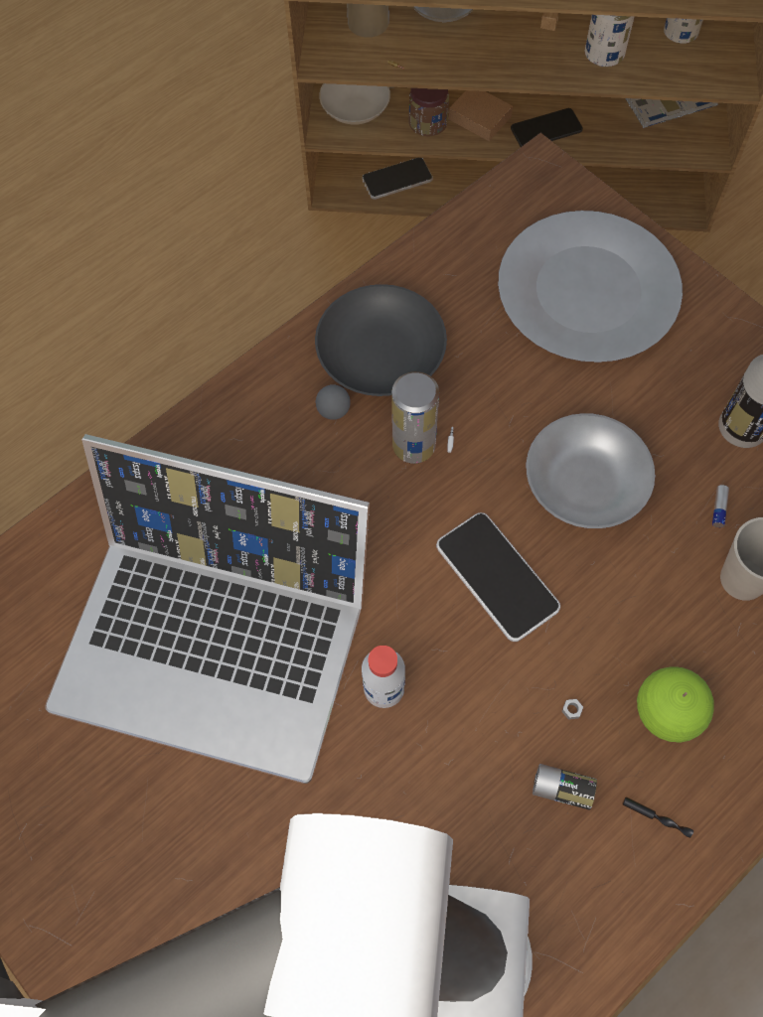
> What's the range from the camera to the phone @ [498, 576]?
I'd say 122.1cm.
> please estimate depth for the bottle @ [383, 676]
That's 107.8cm.
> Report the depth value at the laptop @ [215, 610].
Around 120.5cm.
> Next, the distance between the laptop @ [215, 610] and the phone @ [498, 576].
Best guess: 32.7cm.
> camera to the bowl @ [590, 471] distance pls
127.9cm, roughly.
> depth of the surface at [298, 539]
Depth: 112.9cm.
